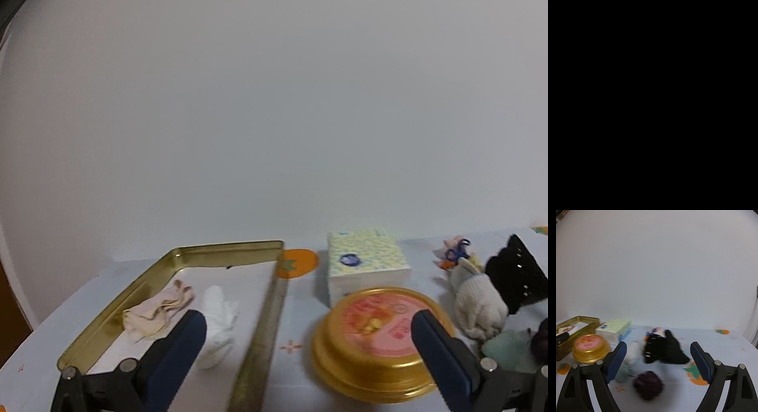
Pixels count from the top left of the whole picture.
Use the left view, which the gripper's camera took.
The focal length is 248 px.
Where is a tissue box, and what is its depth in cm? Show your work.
Position in the image: (367, 264)
Endpoints: (327, 269), (407, 262)
Size in the image = √((407 - 327)² + (269 - 262)²) = 80 px
True size ≈ 9.0 cm
Distance = focal length × true size / size in the image = 248 × 9.0 / 80 = 27.9 cm
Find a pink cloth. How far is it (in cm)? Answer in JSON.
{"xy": [157, 316], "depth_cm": 24.7}
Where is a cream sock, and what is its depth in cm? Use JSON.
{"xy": [476, 309], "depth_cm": 19.3}
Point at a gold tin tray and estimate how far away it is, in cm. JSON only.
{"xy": [230, 248], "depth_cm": 37.3}
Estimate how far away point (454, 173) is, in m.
0.39
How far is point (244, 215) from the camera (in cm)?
43.5
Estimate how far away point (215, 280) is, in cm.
34.7
